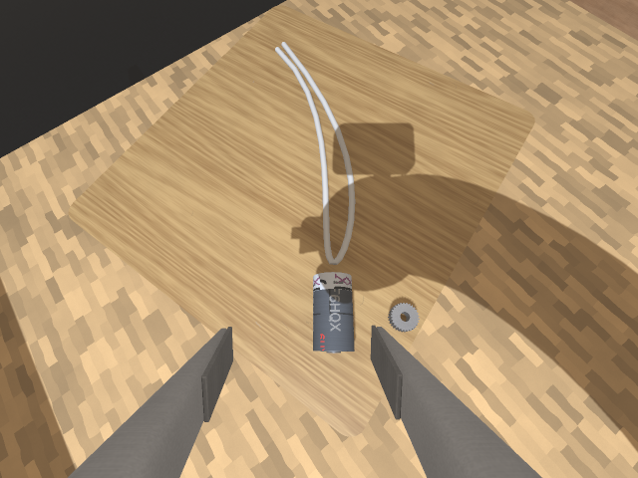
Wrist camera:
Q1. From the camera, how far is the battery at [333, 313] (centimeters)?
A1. Around 23.9 centimetres

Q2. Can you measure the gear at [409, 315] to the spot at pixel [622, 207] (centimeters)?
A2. Around 23.8 centimetres

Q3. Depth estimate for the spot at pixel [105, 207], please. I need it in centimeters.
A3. Around 30.6 centimetres

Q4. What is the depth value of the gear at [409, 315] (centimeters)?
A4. Around 26.1 centimetres

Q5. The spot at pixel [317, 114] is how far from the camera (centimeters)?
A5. Around 34.0 centimetres

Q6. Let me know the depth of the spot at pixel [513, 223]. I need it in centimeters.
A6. Around 30.2 centimetres

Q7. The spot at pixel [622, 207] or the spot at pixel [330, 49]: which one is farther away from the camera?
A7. The spot at pixel [330, 49]

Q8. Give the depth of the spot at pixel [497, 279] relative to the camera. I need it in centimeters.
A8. Around 28.4 centimetres

